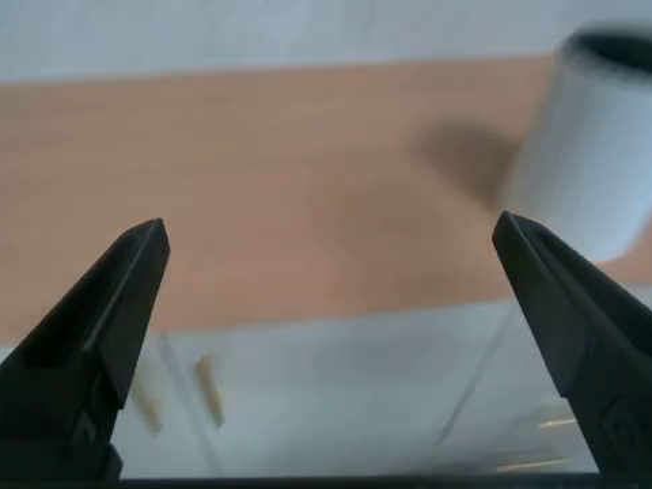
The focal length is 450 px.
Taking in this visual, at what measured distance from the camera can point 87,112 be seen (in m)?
0.702

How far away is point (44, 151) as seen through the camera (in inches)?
24.22

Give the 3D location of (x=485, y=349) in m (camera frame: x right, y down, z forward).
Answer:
(0.209, 0.138, 0.590)

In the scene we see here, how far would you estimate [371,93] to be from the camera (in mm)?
806

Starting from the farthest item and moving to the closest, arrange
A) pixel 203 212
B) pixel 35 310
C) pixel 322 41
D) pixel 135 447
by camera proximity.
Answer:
1. pixel 322 41
2. pixel 135 447
3. pixel 203 212
4. pixel 35 310

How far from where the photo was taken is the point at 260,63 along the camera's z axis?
0.863m

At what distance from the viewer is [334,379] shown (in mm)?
585

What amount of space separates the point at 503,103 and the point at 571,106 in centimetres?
38.7

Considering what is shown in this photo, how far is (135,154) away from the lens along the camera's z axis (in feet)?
2.038

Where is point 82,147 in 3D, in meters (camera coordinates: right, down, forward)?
(-0.358, -0.143, 0.626)

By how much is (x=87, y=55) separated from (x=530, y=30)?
0.871m

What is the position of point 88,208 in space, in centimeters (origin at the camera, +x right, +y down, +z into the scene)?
(-29.4, -4.5, 53.0)

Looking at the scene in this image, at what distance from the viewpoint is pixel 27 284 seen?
44.1 cm

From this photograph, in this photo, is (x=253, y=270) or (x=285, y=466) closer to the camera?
(x=253, y=270)

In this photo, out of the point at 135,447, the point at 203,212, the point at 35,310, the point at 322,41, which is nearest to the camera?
the point at 35,310

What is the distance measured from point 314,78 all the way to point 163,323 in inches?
23.21

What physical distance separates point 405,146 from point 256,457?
0.602 meters

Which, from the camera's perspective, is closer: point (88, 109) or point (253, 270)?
point (253, 270)

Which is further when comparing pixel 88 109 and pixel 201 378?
pixel 88 109

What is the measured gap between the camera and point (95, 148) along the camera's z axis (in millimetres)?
625

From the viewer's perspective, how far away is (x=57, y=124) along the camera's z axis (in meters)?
0.670

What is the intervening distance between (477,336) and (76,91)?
760 mm

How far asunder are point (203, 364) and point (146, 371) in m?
0.067
